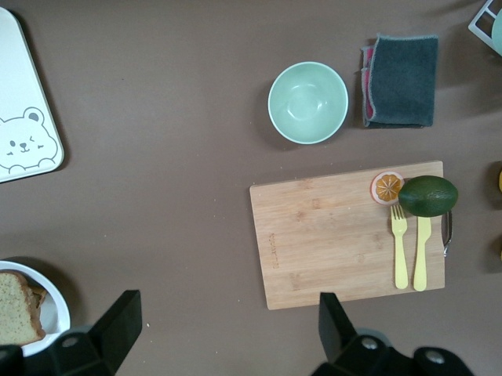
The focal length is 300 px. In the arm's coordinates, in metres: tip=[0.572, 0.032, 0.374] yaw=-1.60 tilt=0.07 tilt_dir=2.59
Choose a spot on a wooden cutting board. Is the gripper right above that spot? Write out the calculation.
Wooden cutting board: pixel (325, 238)
Where the gripper would land: (251, 187)
Error right in the picture ≈ 0.129 m
Error up in the picture ≈ -0.093 m
Picture right, in the arm's axes = (cos(yaw), sin(yaw)) = (cos(-1.60), sin(-1.60)) = (-0.029, -1.000)
Picture up, in the arm's axes = (-sin(yaw), cos(yaw)) = (1.000, -0.029)
Move = error right × picture right + error up × picture up = 0.129 × (-0.029, -1.000) + (-0.093) × (1.000, -0.029) = (-0.097, -0.126) m
Target = tip + move = (0.572, 0.032) + (-0.097, -0.126) = (0.475, -0.094) m
Distance to move = √((-0.097)² + (-0.126)²) = 0.159 m
Lined up (within 0.02 m)? 0.159 ≥ 0.02, so no
